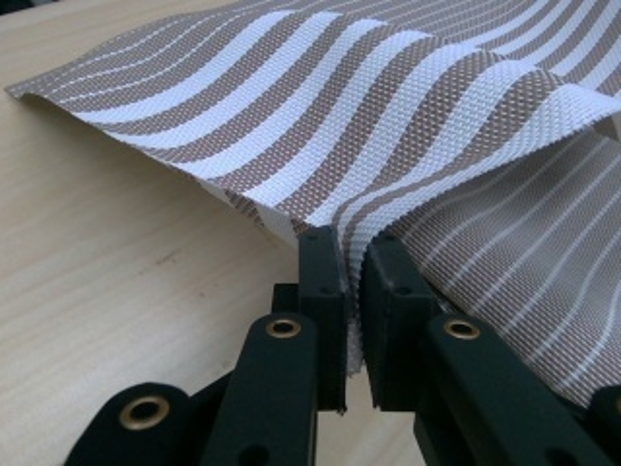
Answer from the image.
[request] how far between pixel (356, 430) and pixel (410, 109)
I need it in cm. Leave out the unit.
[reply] 12.3
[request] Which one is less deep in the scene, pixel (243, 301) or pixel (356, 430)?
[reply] pixel (356, 430)
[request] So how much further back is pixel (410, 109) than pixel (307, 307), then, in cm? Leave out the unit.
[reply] 7.7
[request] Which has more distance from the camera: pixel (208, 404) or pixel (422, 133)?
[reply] pixel (422, 133)
